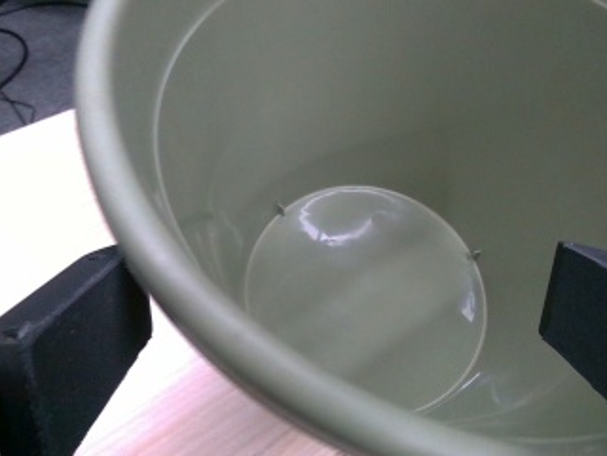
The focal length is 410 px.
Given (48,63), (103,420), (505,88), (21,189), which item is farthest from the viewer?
(48,63)

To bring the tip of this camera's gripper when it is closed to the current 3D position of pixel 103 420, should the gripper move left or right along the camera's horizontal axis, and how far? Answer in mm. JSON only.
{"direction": "left", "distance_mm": 126}

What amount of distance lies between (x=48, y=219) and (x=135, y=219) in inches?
10.71

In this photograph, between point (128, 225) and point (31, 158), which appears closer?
point (128, 225)

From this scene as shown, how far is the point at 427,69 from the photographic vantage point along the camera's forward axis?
18.2 centimetres

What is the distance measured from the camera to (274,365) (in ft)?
0.21

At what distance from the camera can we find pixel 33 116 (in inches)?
48.68

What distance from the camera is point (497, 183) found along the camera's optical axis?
0.625ft

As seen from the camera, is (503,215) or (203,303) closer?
(203,303)

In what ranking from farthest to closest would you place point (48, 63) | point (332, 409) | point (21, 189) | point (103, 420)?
point (48, 63) > point (21, 189) > point (103, 420) > point (332, 409)

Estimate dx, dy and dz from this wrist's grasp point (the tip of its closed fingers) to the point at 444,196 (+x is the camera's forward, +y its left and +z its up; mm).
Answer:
(88, -58, 22)

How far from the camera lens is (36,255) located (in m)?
0.28

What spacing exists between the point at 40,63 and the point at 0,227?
135.3 cm

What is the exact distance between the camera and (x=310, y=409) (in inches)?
2.37

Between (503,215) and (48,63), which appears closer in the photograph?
(503,215)

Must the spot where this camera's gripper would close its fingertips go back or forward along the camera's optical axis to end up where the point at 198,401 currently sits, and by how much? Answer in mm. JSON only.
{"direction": "forward", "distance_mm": 132}

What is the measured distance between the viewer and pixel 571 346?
3.25 inches

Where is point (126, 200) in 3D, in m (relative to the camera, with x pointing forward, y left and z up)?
(0.077, 0.033, 0.005)

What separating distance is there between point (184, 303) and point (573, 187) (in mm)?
176

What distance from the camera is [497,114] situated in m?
0.18

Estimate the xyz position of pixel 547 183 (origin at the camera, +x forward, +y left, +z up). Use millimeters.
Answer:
(181, -108, 20)

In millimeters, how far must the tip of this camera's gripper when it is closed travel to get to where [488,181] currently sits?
113

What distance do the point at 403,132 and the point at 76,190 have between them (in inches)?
9.80

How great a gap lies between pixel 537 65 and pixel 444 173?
5.9 centimetres

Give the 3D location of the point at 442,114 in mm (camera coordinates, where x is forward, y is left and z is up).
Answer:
(189, -65, 52)

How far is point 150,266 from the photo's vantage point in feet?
0.23

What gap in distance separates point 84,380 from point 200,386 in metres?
0.20
